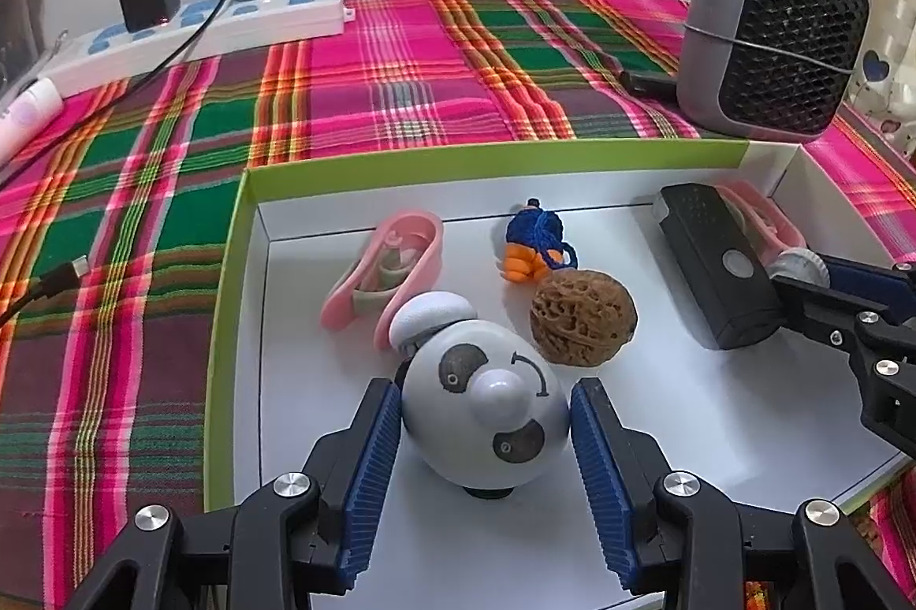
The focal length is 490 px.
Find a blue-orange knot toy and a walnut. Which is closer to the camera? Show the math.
Blue-orange knot toy: at (539, 249), depth ≈ 16.0 cm
Walnut: at (583, 317), depth ≈ 13.4 cm
Compare the depths: 13.4 < 16.0
Answer: walnut
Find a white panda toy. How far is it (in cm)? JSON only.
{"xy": [482, 402], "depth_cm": 10.9}
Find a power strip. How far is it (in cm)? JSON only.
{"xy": [298, 11], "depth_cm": 28.0}
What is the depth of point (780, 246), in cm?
16.9
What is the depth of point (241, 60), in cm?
27.2
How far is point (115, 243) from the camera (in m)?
0.164
